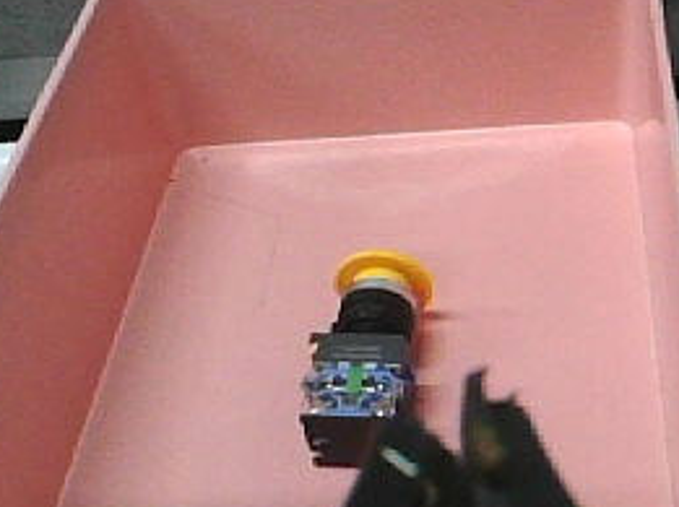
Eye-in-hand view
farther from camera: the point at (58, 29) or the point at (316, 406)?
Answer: Farther: the point at (58, 29)
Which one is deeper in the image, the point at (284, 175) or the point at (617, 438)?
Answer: The point at (284, 175) is the farther one.
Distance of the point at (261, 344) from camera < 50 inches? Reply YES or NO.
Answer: YES
